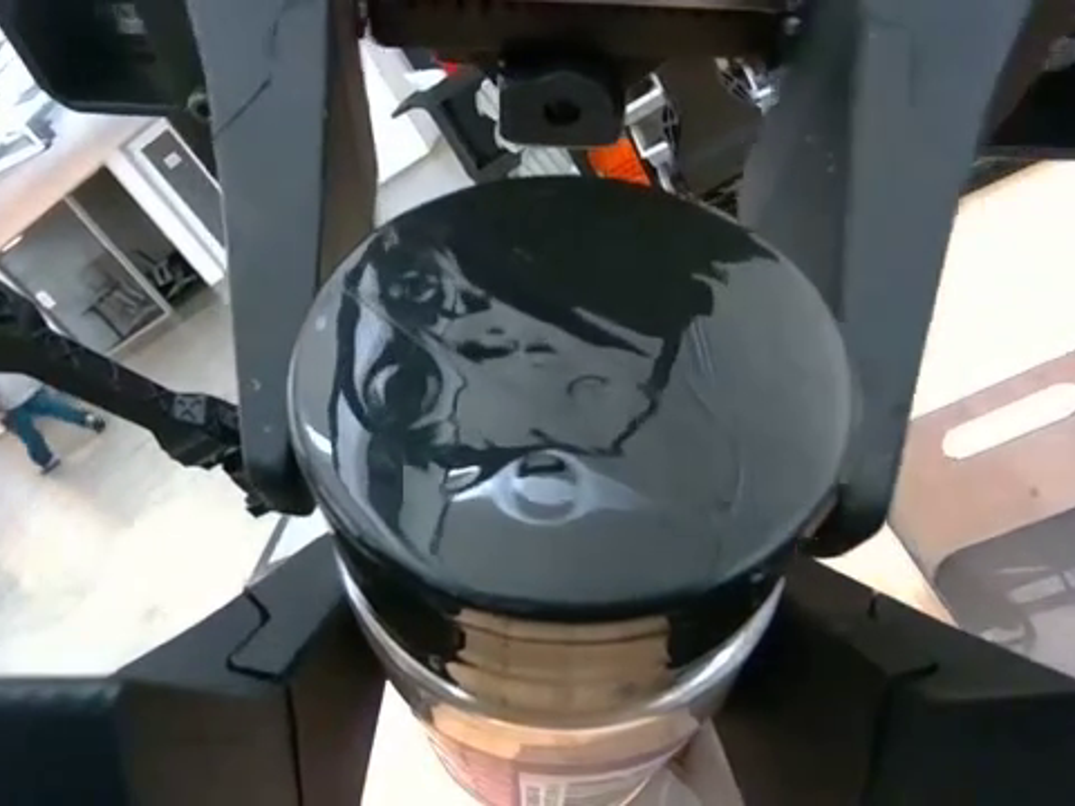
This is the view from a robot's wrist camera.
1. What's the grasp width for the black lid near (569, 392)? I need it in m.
0.043
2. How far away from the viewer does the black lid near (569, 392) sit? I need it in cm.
5.4
